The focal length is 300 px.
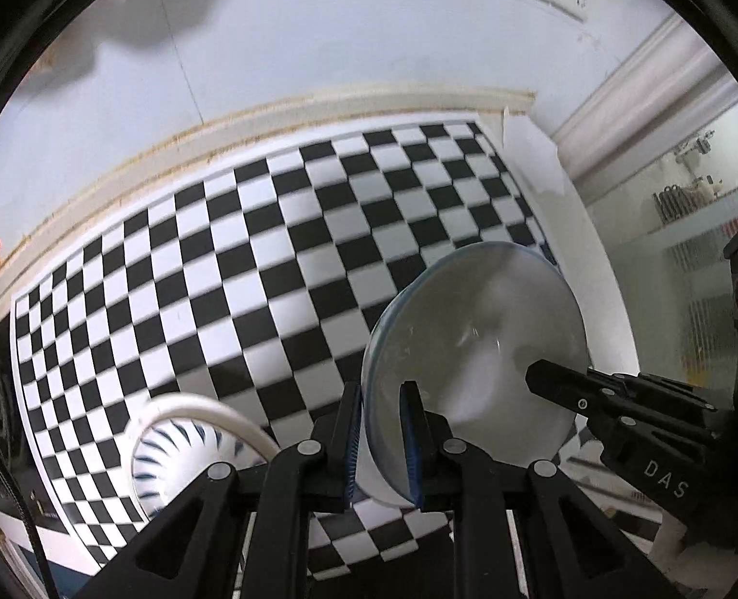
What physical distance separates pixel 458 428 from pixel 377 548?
0.737 ft

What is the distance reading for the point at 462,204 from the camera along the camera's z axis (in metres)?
0.343

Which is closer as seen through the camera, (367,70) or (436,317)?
(436,317)

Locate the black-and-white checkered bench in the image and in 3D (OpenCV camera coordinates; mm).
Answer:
(260, 284), at (-110, -16, 288)

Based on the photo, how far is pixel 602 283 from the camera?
356 mm

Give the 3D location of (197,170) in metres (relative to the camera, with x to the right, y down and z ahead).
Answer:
(-0.221, -0.167, 0.308)

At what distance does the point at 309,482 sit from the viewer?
0.210 feet

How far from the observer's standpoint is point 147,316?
262mm

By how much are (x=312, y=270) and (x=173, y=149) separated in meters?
0.249

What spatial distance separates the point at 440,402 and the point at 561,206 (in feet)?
1.318

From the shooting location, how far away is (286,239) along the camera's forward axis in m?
0.303

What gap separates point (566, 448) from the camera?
29.0cm

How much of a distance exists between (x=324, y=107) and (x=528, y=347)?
359 mm

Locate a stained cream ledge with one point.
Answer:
(289, 115)

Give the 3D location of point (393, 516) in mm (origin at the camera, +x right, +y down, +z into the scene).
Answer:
(24, 228, 250)

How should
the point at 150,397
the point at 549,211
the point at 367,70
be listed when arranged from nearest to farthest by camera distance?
the point at 150,397 → the point at 367,70 → the point at 549,211

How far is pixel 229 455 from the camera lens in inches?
8.64

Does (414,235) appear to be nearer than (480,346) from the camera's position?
No

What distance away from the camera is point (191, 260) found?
0.929 feet
